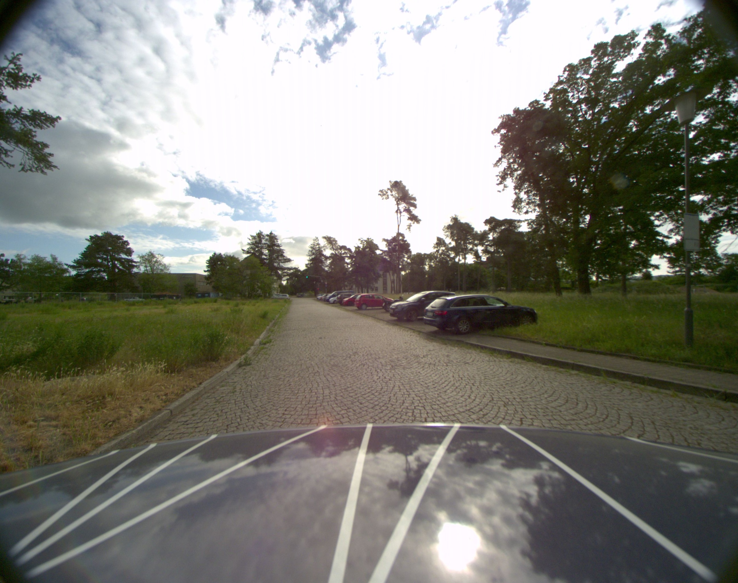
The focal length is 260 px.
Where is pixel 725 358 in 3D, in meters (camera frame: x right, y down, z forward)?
(6.70, 1.22, 4.89)

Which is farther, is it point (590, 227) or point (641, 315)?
point (590, 227)

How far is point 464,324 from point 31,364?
11014mm

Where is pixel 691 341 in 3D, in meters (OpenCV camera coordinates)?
(6.39, 0.93, 5.17)

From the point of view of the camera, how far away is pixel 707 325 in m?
5.81

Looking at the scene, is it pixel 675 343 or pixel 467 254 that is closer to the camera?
pixel 675 343

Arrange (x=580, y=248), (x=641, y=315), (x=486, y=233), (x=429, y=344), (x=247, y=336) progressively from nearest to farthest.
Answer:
(x=429, y=344) → (x=247, y=336) → (x=641, y=315) → (x=580, y=248) → (x=486, y=233)

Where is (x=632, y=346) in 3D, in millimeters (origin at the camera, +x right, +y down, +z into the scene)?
(6089, 1220, 6018)

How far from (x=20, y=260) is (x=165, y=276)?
108 feet

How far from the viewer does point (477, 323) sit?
948 cm

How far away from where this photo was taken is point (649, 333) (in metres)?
6.34

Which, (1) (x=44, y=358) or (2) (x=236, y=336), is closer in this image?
(1) (x=44, y=358)

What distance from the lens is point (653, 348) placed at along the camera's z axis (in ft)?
18.9

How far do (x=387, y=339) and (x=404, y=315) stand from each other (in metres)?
4.60

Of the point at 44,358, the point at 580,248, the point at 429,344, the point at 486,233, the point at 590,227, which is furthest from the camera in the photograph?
the point at 486,233

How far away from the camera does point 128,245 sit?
75483 millimetres

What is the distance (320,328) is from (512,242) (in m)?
59.1

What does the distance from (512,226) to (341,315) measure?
60502 millimetres

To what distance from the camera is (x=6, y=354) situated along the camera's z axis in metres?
4.84

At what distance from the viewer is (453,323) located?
30.5 ft

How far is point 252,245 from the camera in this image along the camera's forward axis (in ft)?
253

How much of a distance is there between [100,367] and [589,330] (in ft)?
39.6

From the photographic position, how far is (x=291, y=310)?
24759 millimetres
